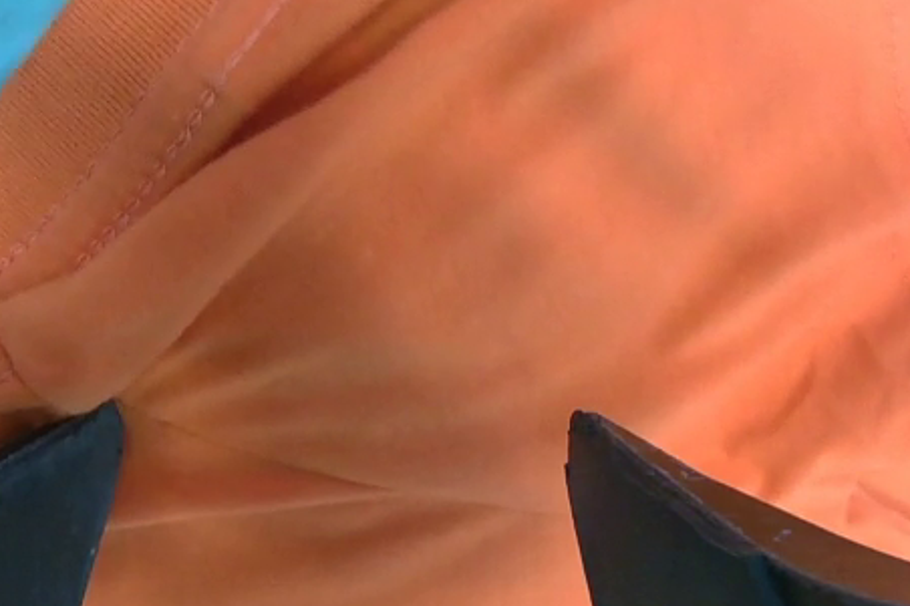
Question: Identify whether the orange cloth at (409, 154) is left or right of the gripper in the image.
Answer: right

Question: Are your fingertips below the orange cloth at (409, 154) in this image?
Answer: yes

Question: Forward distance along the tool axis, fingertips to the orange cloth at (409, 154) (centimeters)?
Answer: 3 cm

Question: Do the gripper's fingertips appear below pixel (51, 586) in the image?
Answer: no

